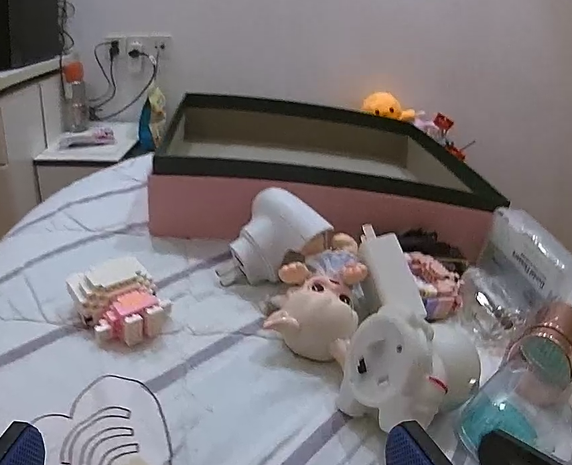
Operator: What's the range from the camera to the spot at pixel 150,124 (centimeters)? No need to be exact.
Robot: 130 cm
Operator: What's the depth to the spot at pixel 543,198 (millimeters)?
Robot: 1655 mm
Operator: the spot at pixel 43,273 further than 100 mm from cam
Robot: yes
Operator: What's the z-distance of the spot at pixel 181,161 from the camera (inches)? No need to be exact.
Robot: 10 in
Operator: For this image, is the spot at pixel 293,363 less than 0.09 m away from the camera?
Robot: no
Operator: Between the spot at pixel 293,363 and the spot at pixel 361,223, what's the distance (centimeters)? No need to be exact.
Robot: 13 cm
